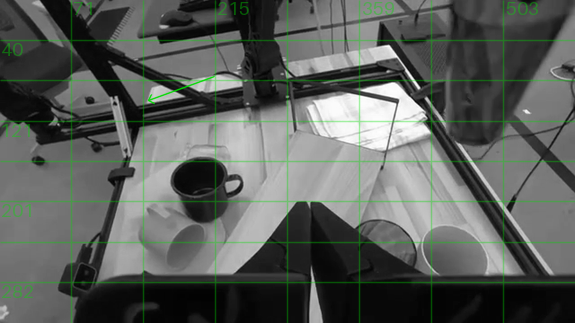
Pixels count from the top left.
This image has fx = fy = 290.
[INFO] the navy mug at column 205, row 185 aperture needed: 93 millimeters
